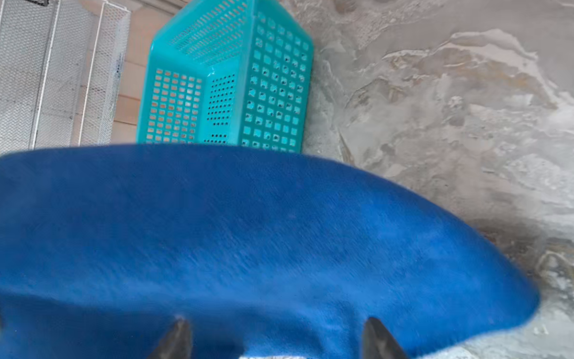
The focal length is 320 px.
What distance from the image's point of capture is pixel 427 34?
0.245m

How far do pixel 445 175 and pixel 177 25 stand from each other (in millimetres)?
359

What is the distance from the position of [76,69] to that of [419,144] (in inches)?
23.14

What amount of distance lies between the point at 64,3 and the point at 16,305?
58.7 centimetres

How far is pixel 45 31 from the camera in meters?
0.514

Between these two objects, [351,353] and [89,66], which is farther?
[89,66]

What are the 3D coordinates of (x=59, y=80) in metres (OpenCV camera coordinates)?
(-0.402, -0.165, 0.540)

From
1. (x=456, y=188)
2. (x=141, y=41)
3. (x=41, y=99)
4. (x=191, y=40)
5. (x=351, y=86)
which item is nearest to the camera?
(x=456, y=188)

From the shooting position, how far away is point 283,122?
1.045ft

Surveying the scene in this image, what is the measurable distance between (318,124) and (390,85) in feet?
0.286

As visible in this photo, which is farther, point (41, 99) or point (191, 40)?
point (41, 99)

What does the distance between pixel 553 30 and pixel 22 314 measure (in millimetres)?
291

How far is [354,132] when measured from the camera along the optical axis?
11.60 inches

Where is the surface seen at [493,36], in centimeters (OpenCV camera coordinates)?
(13.4, -8.8, 20.9)

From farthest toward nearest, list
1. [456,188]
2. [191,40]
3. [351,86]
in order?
[191,40], [351,86], [456,188]

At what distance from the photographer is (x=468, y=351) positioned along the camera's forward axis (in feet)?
0.694

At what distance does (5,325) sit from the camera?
12.0 centimetres

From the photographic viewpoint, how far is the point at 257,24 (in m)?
0.264

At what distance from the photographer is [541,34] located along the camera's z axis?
0.189m

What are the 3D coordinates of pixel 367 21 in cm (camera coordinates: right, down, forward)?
(7.4, -13.8, 29.1)

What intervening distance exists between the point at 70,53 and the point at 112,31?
0.081 meters

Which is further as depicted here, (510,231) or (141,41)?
(141,41)

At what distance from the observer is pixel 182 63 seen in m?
0.485
